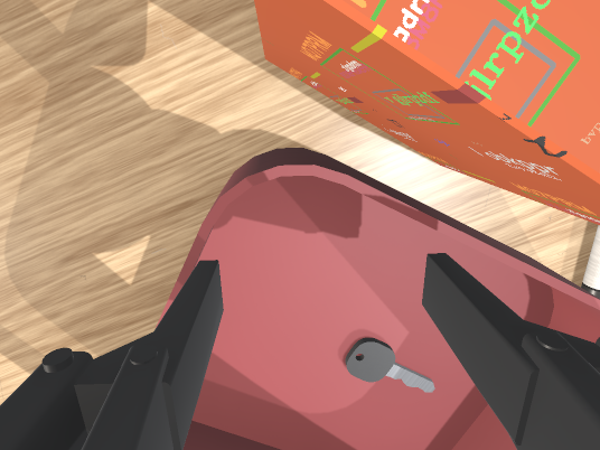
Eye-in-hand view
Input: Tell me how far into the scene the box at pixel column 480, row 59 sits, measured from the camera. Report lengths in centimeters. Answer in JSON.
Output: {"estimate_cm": 4.0}
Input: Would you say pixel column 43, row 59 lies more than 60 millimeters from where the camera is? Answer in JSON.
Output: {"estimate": true}
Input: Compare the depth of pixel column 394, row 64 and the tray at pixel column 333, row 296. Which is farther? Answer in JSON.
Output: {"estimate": "tray at pixel column 333, row 296"}
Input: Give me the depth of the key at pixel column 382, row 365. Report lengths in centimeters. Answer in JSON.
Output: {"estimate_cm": 16.8}
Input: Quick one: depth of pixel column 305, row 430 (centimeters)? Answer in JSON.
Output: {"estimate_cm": 18.2}
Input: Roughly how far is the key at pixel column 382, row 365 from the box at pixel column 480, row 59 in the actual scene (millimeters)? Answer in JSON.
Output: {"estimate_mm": 154}
